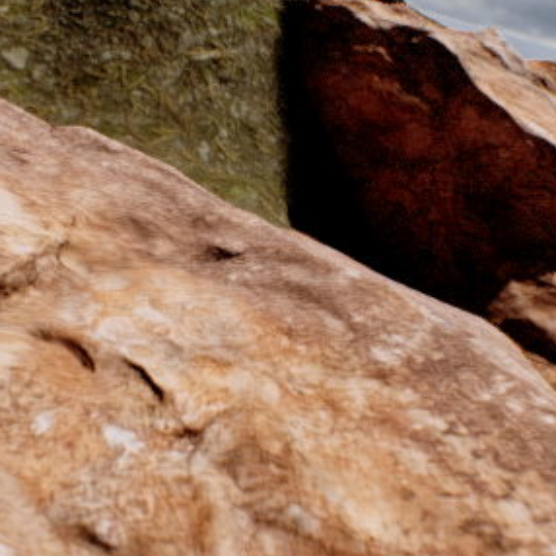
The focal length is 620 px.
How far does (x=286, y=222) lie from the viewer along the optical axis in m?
28.4

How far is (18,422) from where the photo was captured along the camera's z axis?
1326 centimetres

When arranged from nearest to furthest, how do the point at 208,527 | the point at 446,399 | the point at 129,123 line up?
1. the point at 208,527
2. the point at 446,399
3. the point at 129,123

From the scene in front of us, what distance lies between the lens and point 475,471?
14632mm

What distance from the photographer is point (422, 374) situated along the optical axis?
1676 centimetres

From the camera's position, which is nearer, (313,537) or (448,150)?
(313,537)

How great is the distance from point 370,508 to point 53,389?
7394 millimetres

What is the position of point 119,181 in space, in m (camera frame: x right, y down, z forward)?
(-5.68, -3.48, 21.45)

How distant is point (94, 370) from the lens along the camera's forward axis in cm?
1495

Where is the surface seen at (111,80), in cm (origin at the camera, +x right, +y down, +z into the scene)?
(-782, -928, 2777)

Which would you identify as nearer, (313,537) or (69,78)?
(313,537)

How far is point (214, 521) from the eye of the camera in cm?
1258

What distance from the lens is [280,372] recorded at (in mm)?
16054

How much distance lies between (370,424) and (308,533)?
10.7 ft

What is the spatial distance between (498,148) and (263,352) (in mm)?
18206

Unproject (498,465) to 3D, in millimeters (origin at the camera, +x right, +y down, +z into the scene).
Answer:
(4850, 4108, 14841)

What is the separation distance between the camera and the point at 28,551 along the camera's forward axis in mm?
10996

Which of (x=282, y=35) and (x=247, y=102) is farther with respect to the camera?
(x=282, y=35)

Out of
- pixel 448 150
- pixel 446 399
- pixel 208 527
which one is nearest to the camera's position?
pixel 208 527

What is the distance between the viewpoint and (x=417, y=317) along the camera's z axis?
61.3 ft

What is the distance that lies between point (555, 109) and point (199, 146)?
79.1 ft

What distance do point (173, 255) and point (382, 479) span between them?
925cm

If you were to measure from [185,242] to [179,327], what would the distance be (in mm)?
4121
